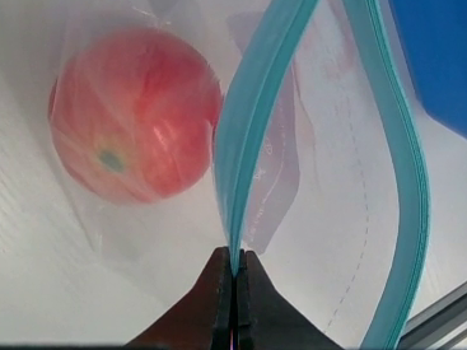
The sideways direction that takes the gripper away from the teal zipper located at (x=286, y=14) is left.
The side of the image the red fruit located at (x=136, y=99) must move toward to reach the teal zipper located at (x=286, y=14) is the right.
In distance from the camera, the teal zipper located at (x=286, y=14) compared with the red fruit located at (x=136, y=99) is closer.
